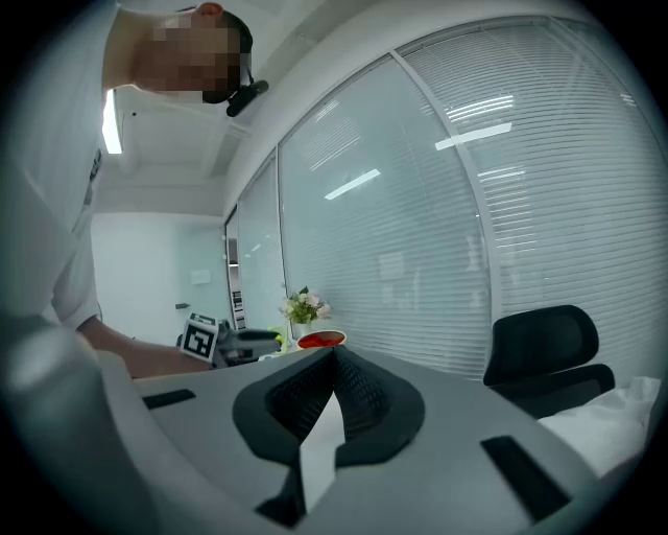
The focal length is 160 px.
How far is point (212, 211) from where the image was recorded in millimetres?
2318

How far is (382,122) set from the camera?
54.2 centimetres

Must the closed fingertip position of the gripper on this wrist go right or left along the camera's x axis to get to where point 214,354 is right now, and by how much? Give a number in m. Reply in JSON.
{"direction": "left", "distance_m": 0.228}

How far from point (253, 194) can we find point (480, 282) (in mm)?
1928

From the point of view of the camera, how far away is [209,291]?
217.5 cm

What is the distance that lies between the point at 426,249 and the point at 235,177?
2650 mm

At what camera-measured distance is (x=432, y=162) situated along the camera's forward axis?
0.441 metres

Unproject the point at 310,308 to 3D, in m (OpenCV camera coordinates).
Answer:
(-0.103, 0.180, 0.657)

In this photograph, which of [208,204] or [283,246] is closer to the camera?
[283,246]

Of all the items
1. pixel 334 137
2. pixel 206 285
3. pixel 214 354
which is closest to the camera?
pixel 214 354

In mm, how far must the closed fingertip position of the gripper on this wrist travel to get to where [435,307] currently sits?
514

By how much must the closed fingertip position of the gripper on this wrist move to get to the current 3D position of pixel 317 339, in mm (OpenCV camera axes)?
(-54, 208, 432)

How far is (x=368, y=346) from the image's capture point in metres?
0.657

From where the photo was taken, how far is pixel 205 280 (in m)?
2.148

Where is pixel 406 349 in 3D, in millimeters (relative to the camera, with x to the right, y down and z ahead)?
(279, 321, 541)

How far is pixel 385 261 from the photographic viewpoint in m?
0.597

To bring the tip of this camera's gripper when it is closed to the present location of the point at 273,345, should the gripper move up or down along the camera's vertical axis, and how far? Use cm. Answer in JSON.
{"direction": "down", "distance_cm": 11.2}

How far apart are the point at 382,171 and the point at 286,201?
0.719 m

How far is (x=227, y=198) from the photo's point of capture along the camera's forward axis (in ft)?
7.388

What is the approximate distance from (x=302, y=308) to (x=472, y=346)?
0.657 meters

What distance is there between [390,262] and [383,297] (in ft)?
0.464

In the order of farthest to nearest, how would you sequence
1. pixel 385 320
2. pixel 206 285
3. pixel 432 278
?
pixel 206 285 → pixel 385 320 → pixel 432 278

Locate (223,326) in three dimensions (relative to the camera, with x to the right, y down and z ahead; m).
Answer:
(-0.244, 0.132, 0.294)

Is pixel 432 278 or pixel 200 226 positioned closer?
pixel 432 278

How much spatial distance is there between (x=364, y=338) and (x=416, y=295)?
0.312 metres

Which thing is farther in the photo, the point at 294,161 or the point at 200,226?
the point at 200,226

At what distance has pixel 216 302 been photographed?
2.235m
